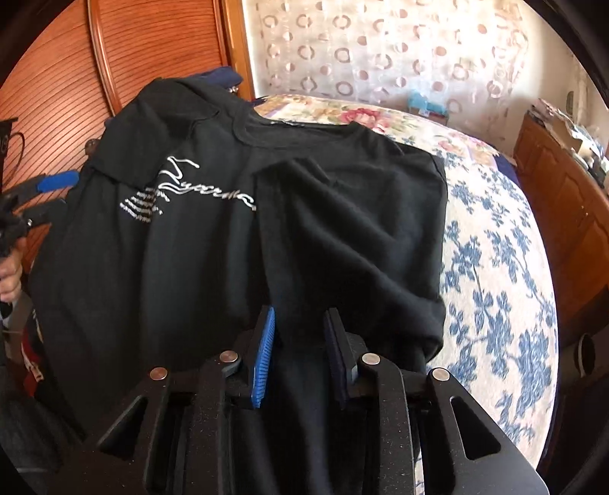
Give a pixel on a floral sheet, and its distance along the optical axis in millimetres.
(491, 243), 164 millimetres
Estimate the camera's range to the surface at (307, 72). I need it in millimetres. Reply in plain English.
Looks like 1613 millimetres.
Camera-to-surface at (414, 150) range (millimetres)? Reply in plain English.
Somewhere near 240 millimetres.
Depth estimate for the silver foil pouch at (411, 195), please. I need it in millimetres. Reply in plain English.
This photo doesn't show any silver foil pouch.
